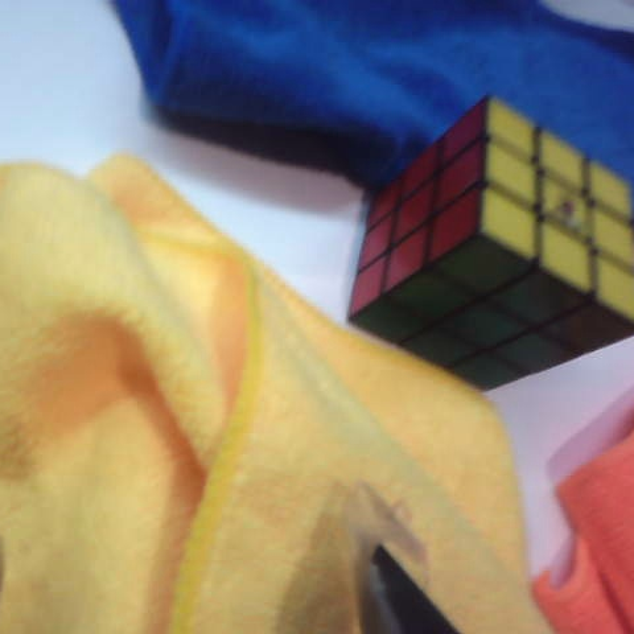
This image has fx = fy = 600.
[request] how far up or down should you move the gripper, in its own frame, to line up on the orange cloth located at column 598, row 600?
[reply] In the end effector's frame, the vertical correction needed to align with the orange cloth located at column 598, row 600 is 7.8 cm down.
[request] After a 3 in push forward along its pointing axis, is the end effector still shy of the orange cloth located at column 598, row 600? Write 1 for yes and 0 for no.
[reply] 0
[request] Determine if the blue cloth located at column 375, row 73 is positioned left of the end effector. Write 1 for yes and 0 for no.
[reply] 0
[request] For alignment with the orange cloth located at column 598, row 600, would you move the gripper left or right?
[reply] In this image, the orange cloth located at column 598, row 600 sits on the gripper's right.
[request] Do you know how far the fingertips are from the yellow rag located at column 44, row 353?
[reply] The yellow rag located at column 44, row 353 sits 4.6 cm from the gripper's fingertips.
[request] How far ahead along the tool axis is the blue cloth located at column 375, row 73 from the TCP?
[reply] Looking down the gripper's axis, the fingertips are behind the blue cloth located at column 375, row 73 by 19.2 cm.
